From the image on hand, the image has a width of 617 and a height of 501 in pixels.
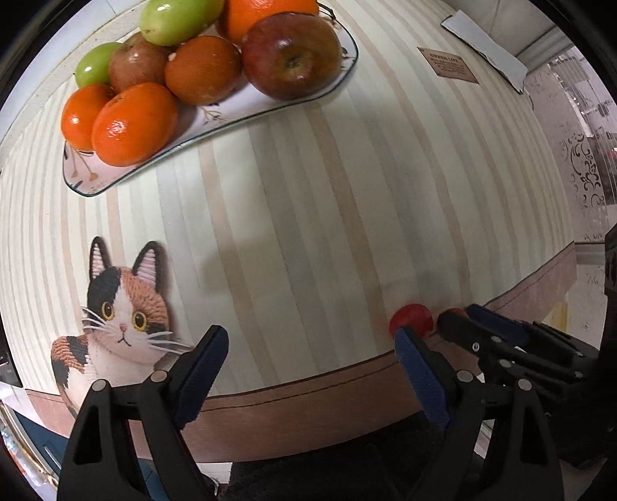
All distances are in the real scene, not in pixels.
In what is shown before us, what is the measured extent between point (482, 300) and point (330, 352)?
0.14 meters

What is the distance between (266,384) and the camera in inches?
6.04

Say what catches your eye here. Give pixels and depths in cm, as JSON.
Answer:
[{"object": "striped counter", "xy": [309, 193], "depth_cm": 15.4}]

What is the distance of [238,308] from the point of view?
15.2 cm

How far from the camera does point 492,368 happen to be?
8.7cm

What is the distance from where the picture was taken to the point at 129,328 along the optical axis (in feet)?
0.47

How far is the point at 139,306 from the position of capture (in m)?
0.15

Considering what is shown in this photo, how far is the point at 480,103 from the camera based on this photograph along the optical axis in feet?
0.55

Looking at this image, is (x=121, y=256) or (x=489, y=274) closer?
(x=121, y=256)

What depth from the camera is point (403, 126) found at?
15.9 centimetres

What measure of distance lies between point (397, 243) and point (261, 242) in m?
0.09

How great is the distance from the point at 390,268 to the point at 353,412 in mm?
117

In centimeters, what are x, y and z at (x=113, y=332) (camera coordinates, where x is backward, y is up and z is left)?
(-14.3, -6.1, 16.8)

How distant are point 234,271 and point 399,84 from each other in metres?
0.21

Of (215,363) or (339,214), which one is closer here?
(215,363)

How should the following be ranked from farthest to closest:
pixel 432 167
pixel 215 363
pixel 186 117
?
pixel 432 167 → pixel 186 117 → pixel 215 363

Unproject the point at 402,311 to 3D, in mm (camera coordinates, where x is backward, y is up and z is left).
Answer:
(-148, -34, -62)

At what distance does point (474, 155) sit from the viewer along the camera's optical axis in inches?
6.48
